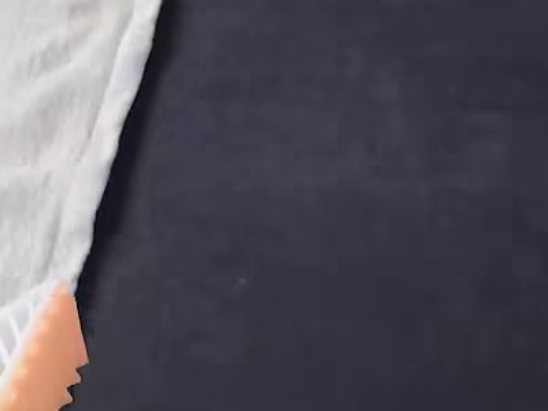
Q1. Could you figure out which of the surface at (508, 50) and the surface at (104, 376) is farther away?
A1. The surface at (508, 50)

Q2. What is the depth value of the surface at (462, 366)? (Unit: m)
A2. About 0.243 m

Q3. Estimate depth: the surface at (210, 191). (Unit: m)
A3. About 0.278 m

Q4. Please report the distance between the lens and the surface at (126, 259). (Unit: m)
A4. About 0.269 m

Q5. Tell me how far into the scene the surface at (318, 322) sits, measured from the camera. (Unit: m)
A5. About 0.254 m

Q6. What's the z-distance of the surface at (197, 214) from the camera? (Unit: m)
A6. About 0.274 m

